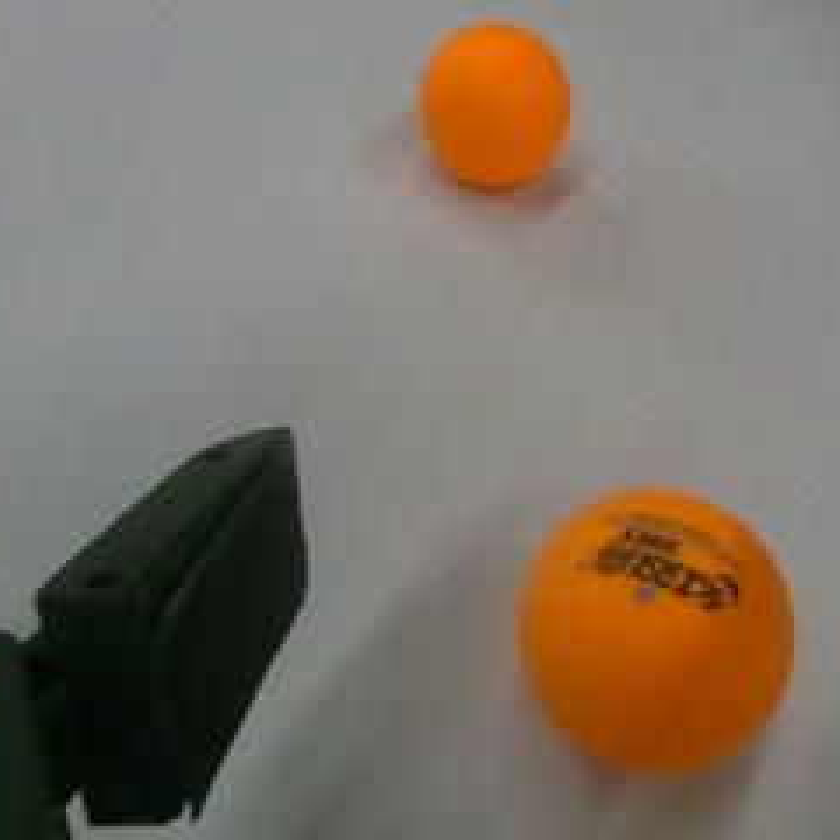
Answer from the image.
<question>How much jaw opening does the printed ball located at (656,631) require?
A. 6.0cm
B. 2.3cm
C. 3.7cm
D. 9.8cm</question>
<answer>C.</answer>
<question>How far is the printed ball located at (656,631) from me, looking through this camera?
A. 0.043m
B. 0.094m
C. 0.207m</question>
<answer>B.</answer>
